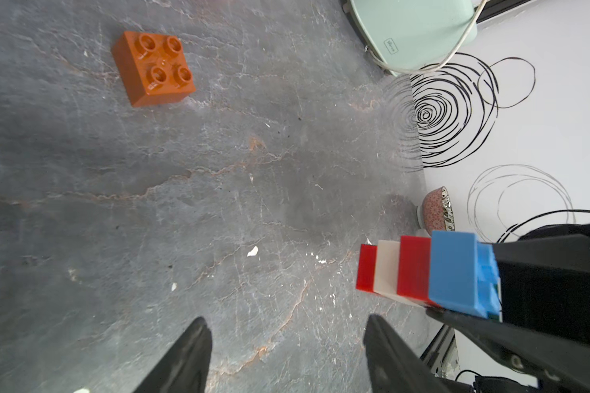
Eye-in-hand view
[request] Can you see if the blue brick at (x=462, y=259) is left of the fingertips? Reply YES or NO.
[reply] NO
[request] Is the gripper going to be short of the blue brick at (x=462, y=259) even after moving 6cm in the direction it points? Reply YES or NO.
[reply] NO
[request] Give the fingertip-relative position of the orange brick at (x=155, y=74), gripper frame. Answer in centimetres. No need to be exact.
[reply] 7cm to the left, 7cm up, 9cm forward
